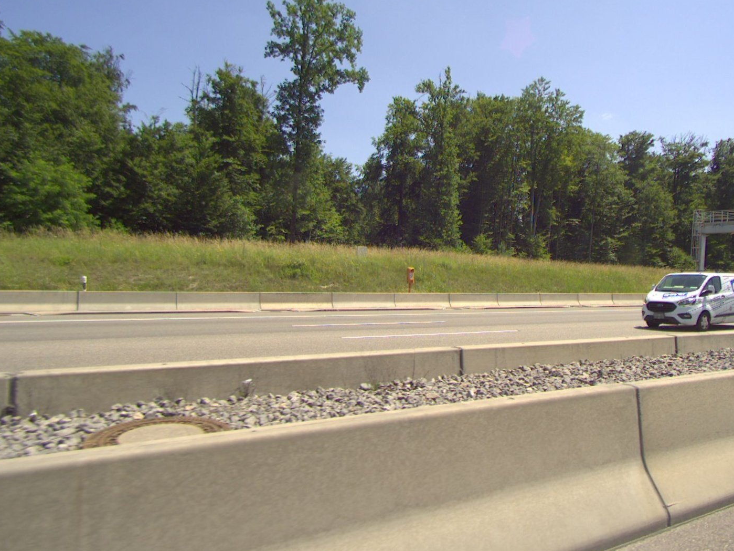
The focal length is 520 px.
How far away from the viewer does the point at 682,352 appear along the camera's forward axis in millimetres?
6153

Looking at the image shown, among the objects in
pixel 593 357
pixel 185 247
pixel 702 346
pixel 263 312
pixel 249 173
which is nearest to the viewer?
pixel 593 357

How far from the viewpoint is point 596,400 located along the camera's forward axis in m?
3.10

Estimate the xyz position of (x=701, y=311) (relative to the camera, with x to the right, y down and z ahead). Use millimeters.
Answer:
(11614, 1214, 17171)

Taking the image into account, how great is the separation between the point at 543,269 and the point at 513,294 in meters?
12.1

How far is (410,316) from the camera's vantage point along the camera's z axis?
63.1ft

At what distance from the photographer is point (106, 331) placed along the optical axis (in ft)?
43.7

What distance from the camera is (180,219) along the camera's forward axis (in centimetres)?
4405

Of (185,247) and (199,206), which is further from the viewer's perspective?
(199,206)

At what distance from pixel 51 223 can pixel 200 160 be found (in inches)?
525

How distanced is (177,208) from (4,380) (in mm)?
39133

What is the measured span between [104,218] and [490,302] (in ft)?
91.1

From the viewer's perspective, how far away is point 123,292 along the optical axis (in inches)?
842

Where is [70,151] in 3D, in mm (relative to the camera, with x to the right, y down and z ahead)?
(-22728, -9192, 41459)

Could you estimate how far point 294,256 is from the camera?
3067cm

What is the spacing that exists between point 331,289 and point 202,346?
48.8 feet

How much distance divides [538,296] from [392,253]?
10.4 meters

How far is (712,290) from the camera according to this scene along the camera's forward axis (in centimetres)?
1725

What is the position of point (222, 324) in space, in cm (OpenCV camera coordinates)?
(-415, 137, 1526)

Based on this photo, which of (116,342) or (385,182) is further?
(385,182)

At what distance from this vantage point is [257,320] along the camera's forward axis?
1692 cm

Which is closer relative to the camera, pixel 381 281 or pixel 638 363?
pixel 638 363

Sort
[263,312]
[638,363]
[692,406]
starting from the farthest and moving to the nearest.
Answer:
[263,312] → [638,363] → [692,406]
